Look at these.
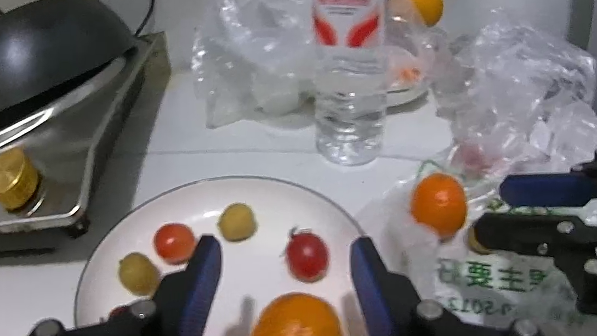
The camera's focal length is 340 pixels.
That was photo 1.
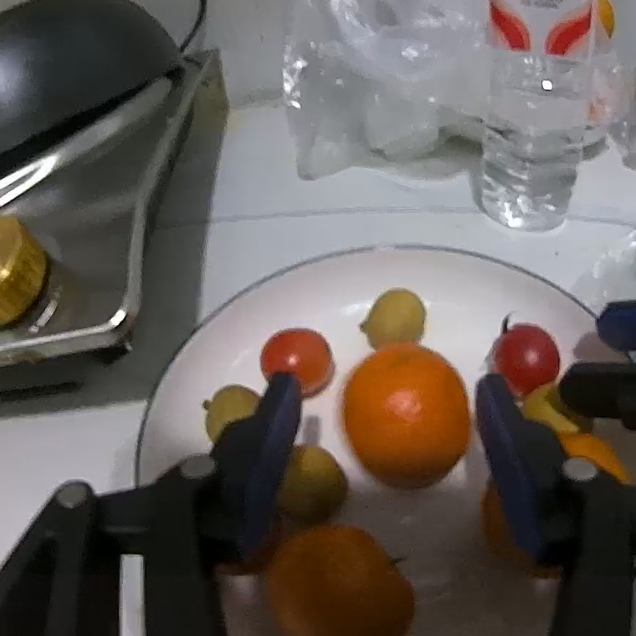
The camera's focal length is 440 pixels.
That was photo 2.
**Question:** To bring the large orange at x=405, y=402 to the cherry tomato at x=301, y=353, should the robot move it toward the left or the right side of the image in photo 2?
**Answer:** left

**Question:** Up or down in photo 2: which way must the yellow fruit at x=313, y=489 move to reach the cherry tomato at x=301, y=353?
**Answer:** up

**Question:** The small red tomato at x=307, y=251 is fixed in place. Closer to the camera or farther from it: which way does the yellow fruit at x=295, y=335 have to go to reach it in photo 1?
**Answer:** farther

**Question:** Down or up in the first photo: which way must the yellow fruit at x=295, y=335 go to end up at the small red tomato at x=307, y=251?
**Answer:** up

